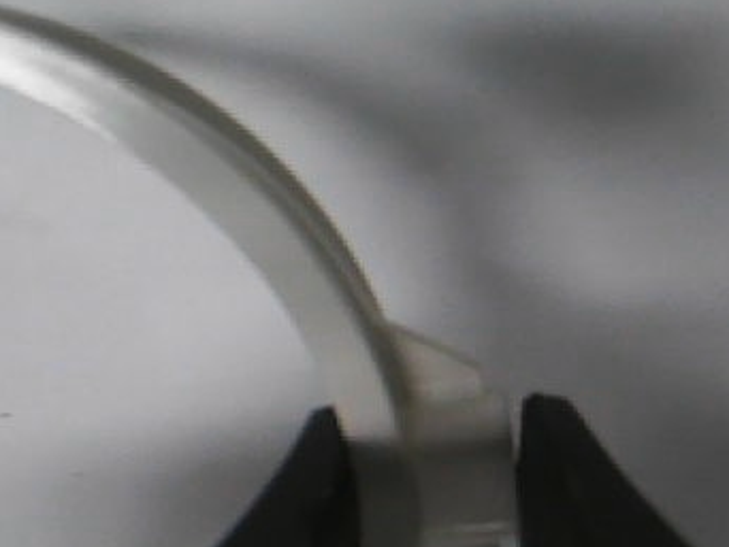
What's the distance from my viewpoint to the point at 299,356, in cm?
17.0 centimeters
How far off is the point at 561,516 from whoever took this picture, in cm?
8.7 centimeters
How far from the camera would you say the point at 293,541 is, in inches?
3.4 inches
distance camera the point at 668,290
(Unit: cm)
16.9 centimeters
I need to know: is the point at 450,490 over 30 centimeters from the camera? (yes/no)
No
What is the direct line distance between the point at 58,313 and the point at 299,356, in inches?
1.5 inches
